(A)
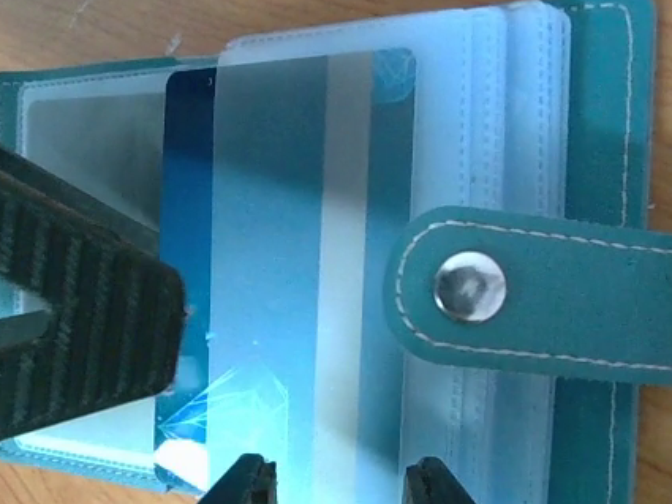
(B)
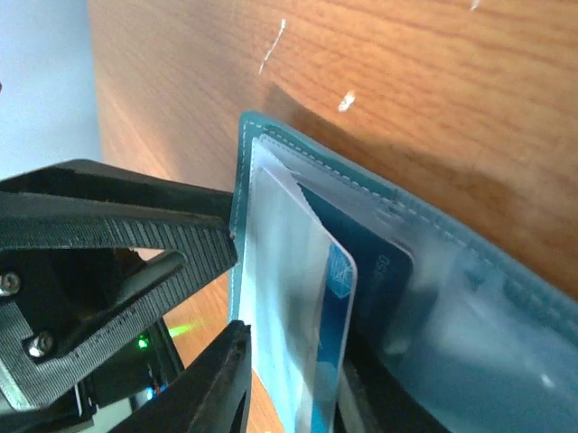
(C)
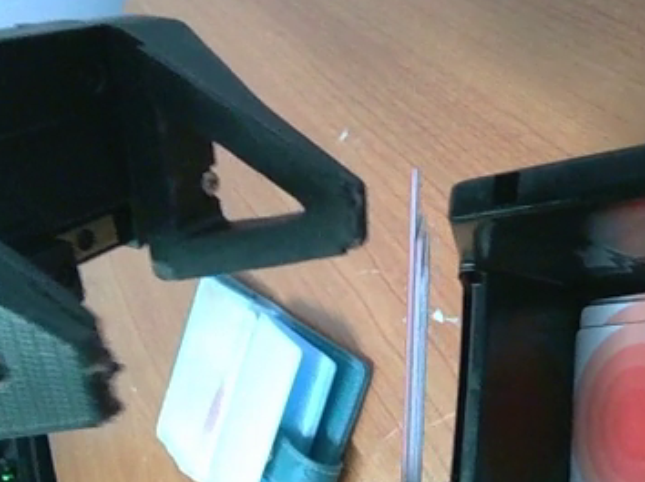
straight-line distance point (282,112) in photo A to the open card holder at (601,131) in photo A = 5.4 centimeters
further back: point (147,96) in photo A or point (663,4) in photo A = point (147,96) in photo A
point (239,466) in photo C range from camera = 31.8 centimeters
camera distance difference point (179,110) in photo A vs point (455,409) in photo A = 2.4 centimeters
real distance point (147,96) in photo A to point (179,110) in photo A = 2.4 centimeters
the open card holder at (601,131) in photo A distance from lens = 10.0 centimeters
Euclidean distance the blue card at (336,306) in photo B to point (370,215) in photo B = 2.1 centimeters
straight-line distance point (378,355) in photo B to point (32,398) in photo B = 10.2 centimeters
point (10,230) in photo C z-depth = 17.3 centimeters
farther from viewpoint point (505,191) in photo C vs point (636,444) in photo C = point (636,444) in photo C
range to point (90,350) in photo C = 9.7 centimeters
